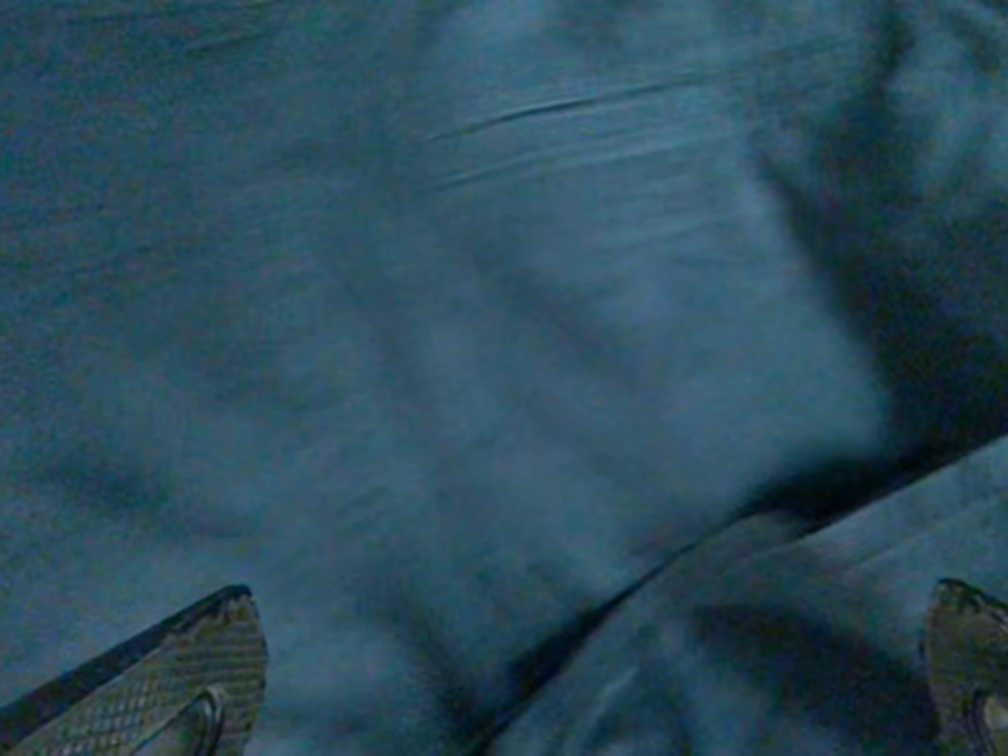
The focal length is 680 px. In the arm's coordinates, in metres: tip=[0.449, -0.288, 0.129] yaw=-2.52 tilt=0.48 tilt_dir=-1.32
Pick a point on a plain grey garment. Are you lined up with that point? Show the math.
Plain grey garment: at (444, 295)
Where the gripper would land: (520, 474)
Gap right in the picture ≈ -0.025 m
Gap up in the picture ≈ 0.059 m
Picture right, in the arm's axes = (cos(yaw), sin(yaw)) = (cos(-2.52), sin(-2.52)) = (-0.813, -0.582)
Picture up, in the arm's axes = (-sin(yaw), cos(yaw)) = (0.582, -0.813)
Move = gap right × picture right + gap up × picture up = -0.025 × (-0.813, -0.582) + 0.059 × (0.582, -0.813) = (0.055, -0.033) m
New position = tip + move = (0.449, -0.288) + (0.055, -0.033) = (0.504, -0.321) m
Distance to move = √(0.055² + (-0.033)²) = 0.064 m
Lined up (within 0.02 m)? 0.064 ≥ 0.02, so no
